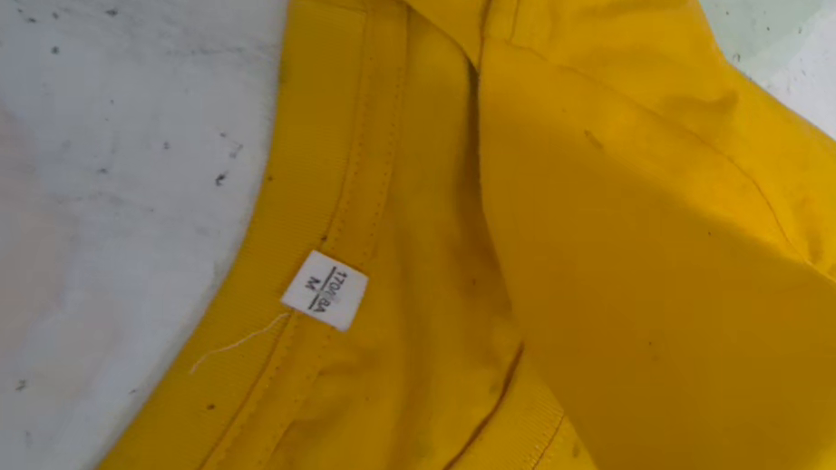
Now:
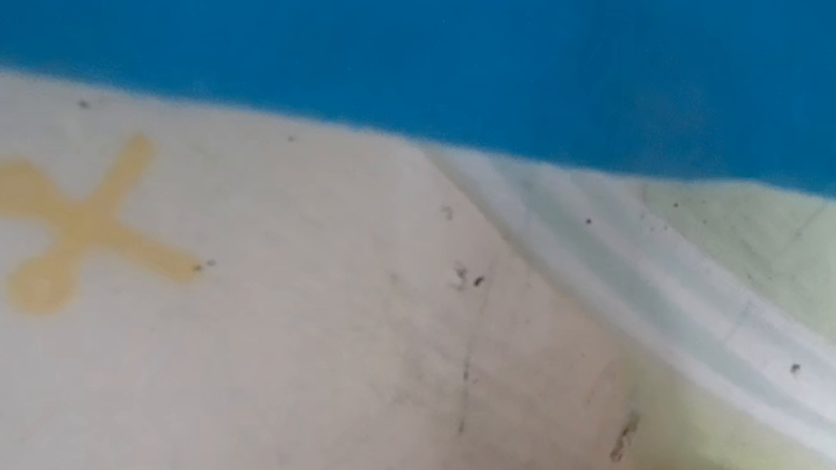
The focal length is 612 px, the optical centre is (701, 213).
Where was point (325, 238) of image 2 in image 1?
out of view
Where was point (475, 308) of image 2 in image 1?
out of view
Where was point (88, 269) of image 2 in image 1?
out of view
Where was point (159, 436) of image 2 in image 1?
out of view
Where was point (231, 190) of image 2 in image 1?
out of view
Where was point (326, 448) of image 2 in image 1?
out of view
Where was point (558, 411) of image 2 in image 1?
out of view
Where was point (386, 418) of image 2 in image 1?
out of view
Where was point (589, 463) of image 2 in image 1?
out of view
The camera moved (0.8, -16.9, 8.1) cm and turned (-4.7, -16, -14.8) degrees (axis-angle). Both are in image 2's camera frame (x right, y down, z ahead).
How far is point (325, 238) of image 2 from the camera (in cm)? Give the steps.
In image 1: out of view, so can't triangulate
Depth ≈ 8.8 cm
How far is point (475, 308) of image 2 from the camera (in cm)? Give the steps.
In image 1: out of view, so can't triangulate
Depth ≈ 9.6 cm
